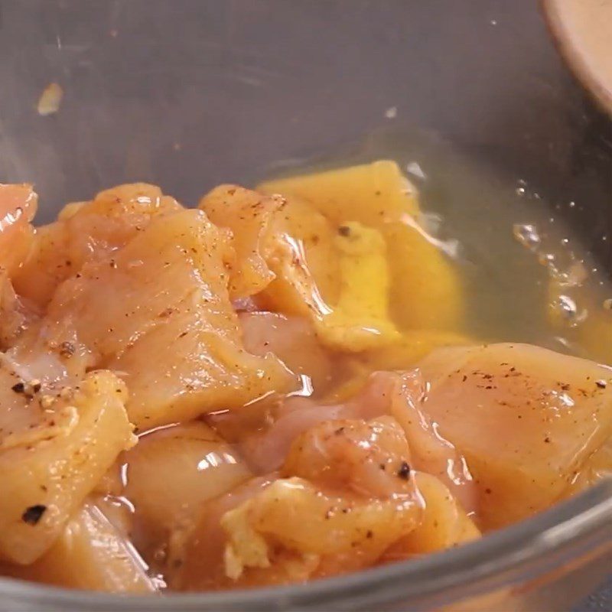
Find the true width of the pale chicken meat at pixel (165, 320).
A. 7.4 centimetres
B. 1.9 centimetres
C. 3.7 centimetres
C.
Depth estimate for the pale chicken meat at pixel (165, 320), please.
A. 24.8 centimetres
B. 12.3 centimetres
C. 49.7 centimetres
D. 99.9 centimetres
A.
